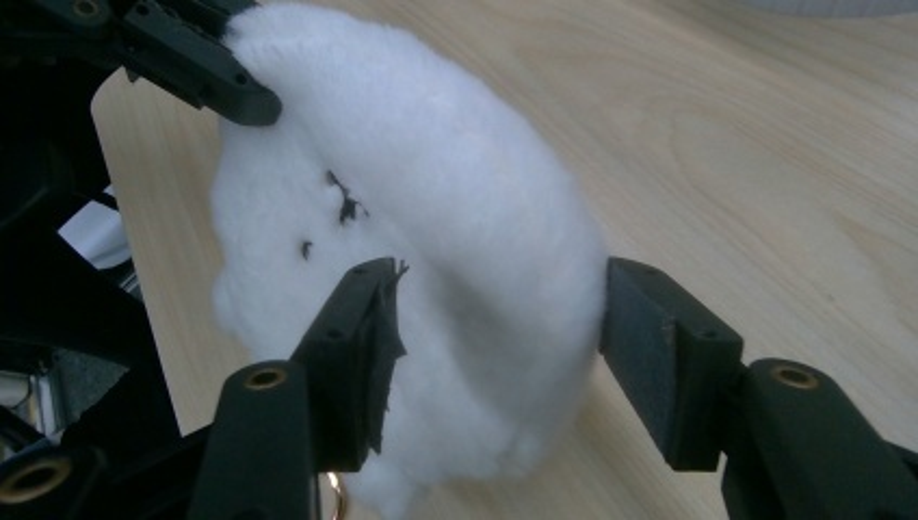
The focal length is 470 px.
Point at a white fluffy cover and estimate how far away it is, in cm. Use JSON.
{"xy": [460, 185], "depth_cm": 10.8}
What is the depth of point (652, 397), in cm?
8.0
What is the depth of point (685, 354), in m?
0.071
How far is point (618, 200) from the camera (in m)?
0.187
